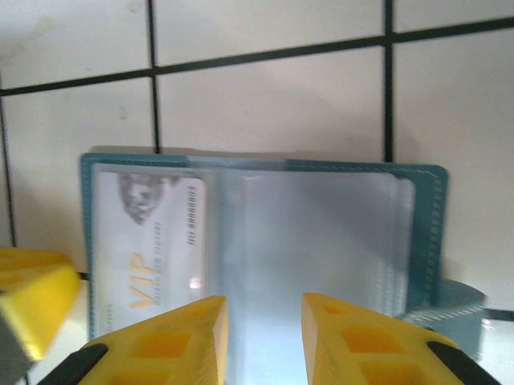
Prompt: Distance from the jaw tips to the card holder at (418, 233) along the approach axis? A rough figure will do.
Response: Estimated 0.03 m.

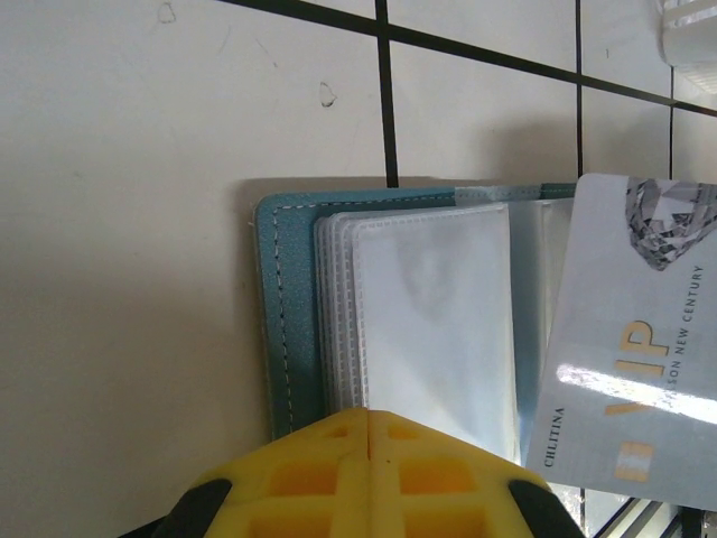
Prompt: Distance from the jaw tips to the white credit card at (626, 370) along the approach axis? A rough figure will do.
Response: Estimated 0.03 m.

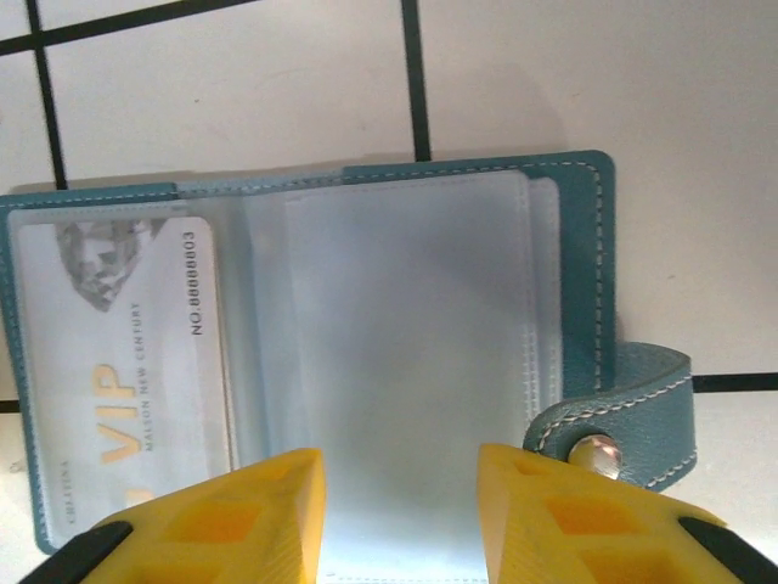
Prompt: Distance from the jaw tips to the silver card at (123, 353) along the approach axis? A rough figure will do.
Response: Estimated 0.03 m.

